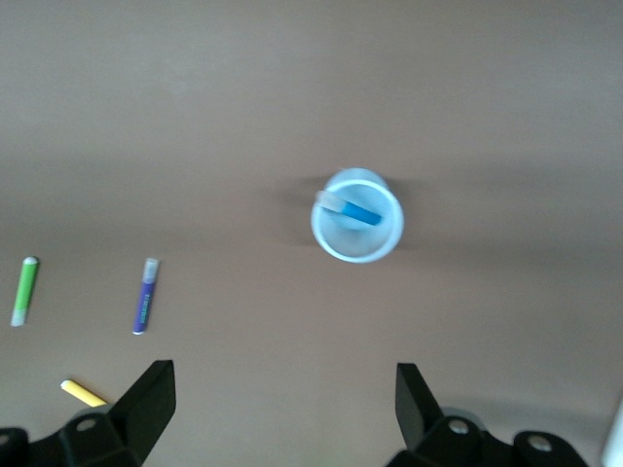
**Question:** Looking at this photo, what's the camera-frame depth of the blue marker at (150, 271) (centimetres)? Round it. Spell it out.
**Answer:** fifty-four centimetres

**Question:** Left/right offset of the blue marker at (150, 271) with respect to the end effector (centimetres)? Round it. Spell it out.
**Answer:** left: twenty-two centimetres

